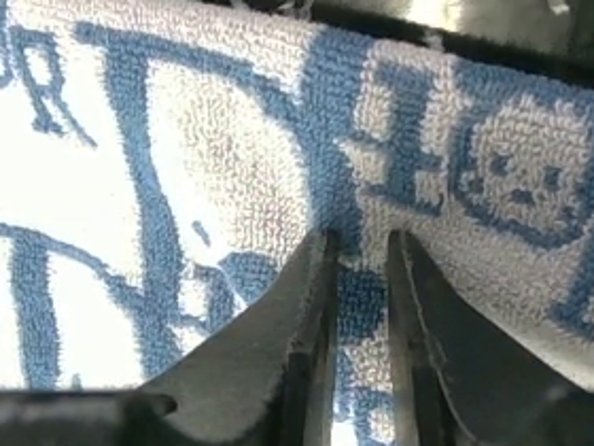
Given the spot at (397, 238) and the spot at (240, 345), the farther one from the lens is the spot at (397, 238).
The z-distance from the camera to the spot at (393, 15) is 5.4in.
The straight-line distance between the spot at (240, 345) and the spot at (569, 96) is 2.4in.
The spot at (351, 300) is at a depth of 5.9in.
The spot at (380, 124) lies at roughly 5.3in from the camera.
